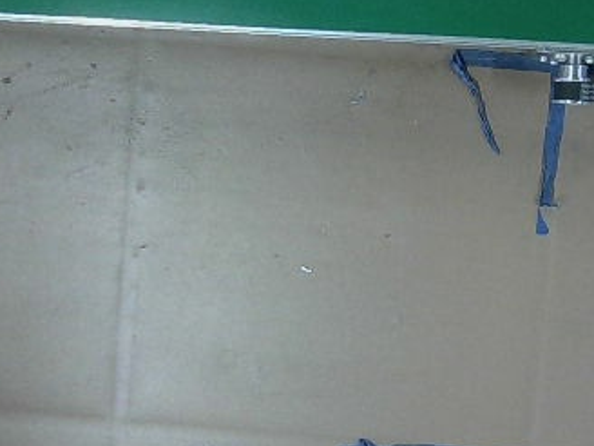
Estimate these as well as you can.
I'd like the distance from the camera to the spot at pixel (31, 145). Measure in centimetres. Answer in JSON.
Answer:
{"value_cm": 53.3}
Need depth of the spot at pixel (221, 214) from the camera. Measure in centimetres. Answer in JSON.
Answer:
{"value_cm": 52.0}
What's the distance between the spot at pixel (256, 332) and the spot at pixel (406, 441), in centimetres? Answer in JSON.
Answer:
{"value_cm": 11.3}
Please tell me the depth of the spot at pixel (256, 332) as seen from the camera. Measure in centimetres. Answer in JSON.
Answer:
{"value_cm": 52.5}
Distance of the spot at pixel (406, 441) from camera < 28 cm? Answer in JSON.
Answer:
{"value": false}
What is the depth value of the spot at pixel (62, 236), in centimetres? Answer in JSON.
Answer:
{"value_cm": 53.7}
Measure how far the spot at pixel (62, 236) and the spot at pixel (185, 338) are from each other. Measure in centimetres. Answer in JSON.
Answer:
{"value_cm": 9.7}
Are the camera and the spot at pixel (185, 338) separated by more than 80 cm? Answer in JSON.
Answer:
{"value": false}
